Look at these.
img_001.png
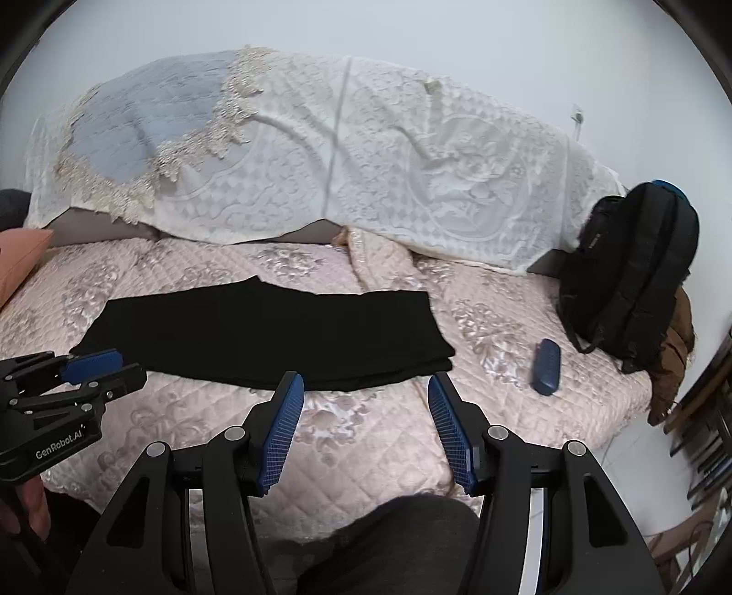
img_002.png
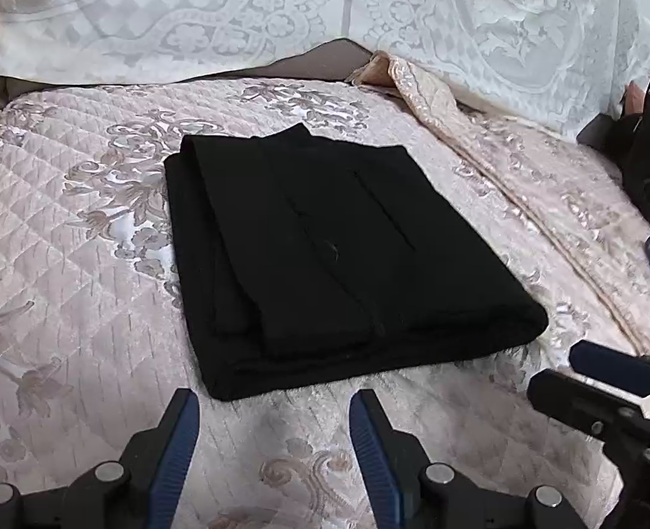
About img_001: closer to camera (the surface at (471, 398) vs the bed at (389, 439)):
The bed at (389, 439).
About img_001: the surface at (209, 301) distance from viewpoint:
16.6 inches.
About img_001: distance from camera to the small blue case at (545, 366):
16.6 inches.
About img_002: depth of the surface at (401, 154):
13.3 inches.
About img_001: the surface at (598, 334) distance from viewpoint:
20.0 inches.
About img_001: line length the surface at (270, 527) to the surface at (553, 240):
42.5 inches.
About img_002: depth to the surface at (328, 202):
9.9 inches.
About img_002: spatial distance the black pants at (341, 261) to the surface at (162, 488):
6.1 inches.
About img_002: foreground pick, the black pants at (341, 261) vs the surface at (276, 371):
The surface at (276, 371).
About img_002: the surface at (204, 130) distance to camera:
13.3 inches.
